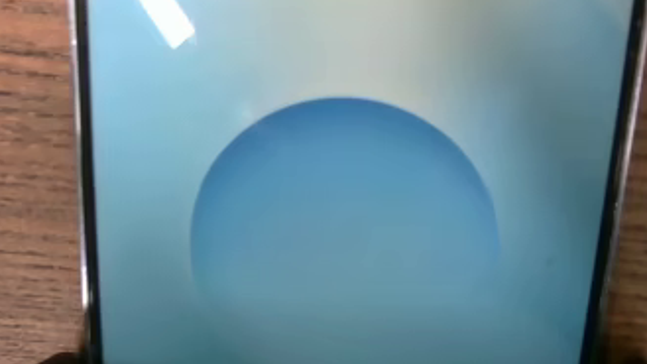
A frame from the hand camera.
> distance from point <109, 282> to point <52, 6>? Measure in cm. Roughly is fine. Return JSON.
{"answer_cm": 4}
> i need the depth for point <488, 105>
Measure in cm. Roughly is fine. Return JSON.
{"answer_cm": 8}
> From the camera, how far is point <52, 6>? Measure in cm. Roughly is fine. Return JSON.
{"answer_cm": 9}
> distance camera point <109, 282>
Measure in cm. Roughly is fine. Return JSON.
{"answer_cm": 9}
